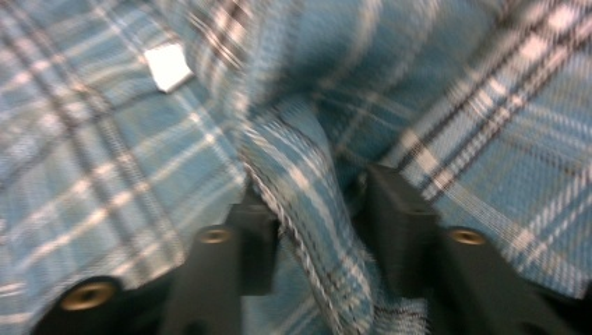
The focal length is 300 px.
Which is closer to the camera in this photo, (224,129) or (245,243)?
(245,243)

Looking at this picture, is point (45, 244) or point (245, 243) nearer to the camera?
point (245, 243)

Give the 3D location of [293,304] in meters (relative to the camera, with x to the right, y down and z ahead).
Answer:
(0.000, 0.037, 0.080)

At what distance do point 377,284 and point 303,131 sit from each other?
0.046m

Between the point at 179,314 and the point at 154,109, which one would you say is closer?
the point at 179,314

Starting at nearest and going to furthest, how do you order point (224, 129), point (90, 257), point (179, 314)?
point (179, 314) → point (90, 257) → point (224, 129)

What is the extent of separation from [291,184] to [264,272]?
0.023 metres

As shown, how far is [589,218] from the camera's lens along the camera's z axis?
0.283 feet

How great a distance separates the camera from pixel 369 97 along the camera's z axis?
91 mm

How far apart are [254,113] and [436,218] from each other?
0.055 metres

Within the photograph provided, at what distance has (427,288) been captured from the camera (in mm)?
71

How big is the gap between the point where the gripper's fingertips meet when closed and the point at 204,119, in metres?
0.055

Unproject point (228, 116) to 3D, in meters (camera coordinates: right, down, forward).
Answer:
(-0.026, -0.019, 0.116)

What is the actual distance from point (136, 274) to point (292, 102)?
71mm

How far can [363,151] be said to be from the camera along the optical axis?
3.75 inches

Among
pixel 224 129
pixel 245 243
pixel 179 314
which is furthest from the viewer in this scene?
pixel 224 129

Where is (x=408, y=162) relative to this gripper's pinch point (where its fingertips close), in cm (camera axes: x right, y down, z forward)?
(2.4, -0.8, -2.3)

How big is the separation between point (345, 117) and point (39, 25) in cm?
19.7

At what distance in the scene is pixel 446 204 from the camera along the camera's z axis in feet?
0.271

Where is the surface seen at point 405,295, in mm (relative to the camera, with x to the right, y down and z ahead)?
(26, 31, 73)

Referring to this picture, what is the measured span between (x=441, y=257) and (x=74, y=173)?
0.434ft

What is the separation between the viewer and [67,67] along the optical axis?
0.161m

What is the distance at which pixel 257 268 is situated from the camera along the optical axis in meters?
0.076

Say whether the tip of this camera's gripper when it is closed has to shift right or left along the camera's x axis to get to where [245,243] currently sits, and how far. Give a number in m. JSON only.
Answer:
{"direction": "left", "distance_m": 0.021}

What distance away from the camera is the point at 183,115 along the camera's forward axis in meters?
0.130

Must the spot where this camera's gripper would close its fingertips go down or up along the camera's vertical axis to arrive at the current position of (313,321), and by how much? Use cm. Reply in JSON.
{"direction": "down", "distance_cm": 3.4}

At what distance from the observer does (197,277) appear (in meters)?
0.058
